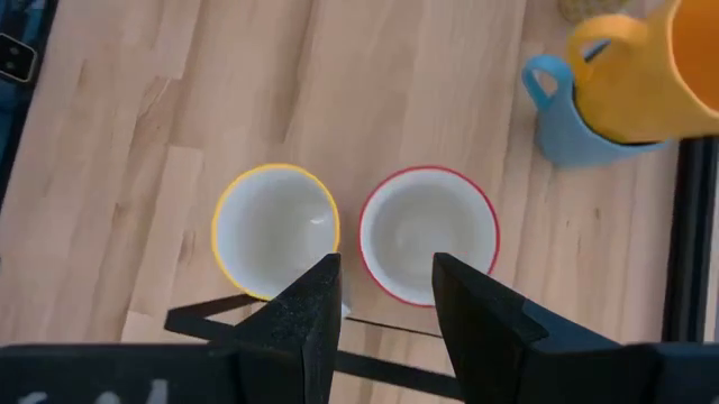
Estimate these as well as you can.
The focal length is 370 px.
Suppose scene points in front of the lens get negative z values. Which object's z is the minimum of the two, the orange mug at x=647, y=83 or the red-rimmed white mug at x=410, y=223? the red-rimmed white mug
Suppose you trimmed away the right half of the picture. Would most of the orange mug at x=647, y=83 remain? no
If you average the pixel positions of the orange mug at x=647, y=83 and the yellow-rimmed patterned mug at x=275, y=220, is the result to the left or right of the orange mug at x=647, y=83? left
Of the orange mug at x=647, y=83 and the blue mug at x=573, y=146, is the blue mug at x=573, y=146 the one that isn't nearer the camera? yes
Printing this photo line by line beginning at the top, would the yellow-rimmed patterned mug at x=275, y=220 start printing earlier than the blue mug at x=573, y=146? no
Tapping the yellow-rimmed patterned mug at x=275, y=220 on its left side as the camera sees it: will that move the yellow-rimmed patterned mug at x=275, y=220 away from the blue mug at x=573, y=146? no
